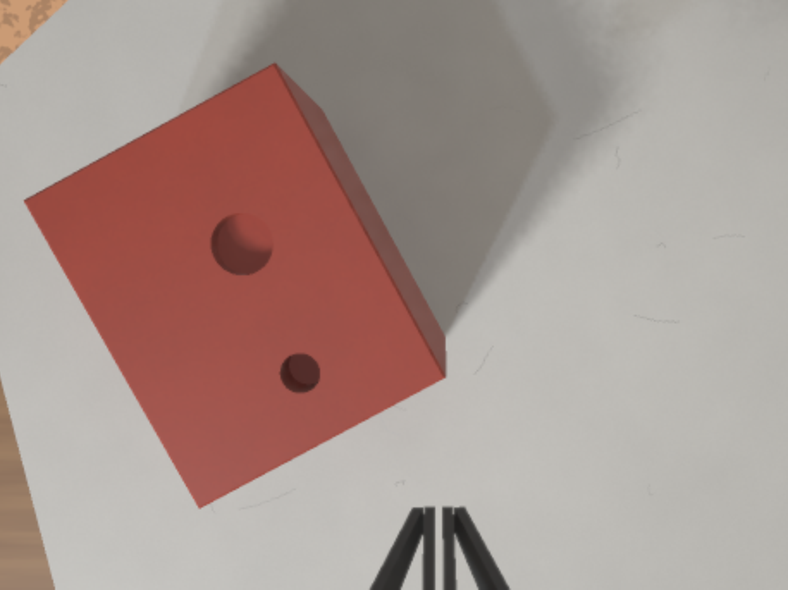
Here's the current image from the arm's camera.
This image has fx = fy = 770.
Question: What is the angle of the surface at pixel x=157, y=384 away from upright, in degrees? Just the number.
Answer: 90

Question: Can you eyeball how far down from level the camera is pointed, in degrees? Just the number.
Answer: 84

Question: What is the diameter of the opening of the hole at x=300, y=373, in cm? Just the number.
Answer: 0.8

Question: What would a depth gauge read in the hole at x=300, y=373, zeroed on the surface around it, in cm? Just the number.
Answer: 0.9

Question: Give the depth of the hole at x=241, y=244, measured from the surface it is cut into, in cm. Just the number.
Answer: 0.4

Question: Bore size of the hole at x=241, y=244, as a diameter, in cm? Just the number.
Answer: 1.2

